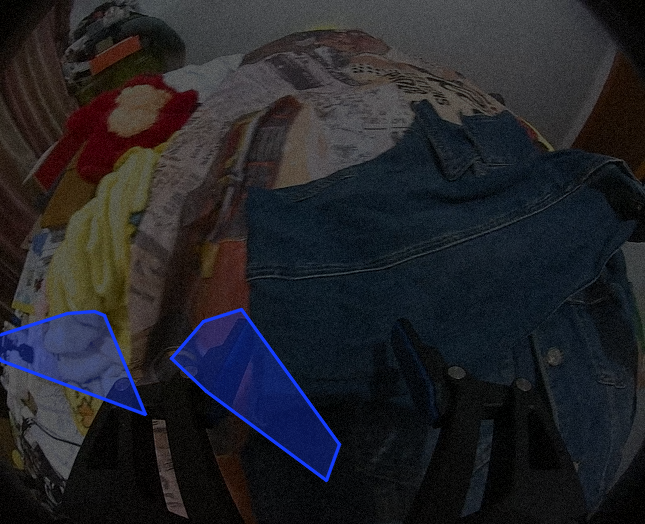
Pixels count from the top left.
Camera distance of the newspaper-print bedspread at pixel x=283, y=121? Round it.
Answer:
30 centimeters
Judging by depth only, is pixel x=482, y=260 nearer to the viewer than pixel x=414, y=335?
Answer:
no
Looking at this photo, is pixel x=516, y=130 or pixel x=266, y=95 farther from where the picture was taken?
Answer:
pixel x=266, y=95
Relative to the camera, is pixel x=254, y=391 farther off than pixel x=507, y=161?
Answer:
no
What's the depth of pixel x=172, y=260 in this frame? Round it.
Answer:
21 centimeters
